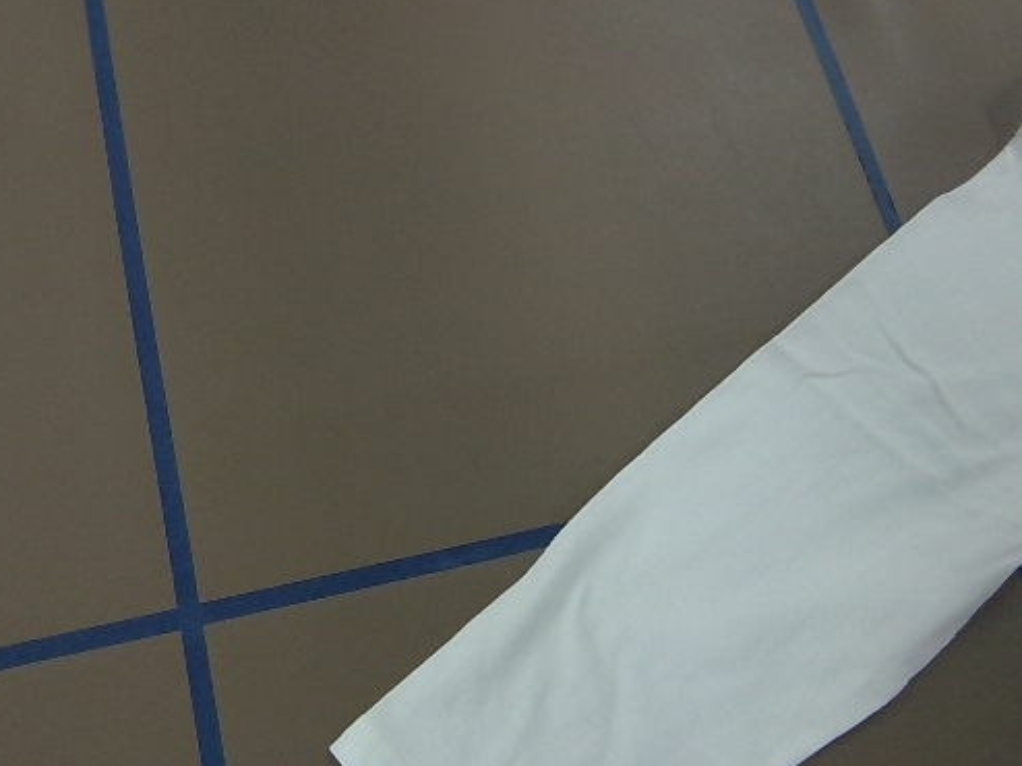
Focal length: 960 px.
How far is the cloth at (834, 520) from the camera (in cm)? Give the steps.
Real span ≈ 16.0 cm
Opposite edges: (713, 392), (948, 640)
Span in the image = √((948 − 713)² + (640 − 392)²) = 342 px
Depth = focal length × real span / span in the image = 960 × 16.0 / 342 = 44.9 cm
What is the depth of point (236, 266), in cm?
48.7
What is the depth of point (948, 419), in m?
0.491
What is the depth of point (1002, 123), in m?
0.551
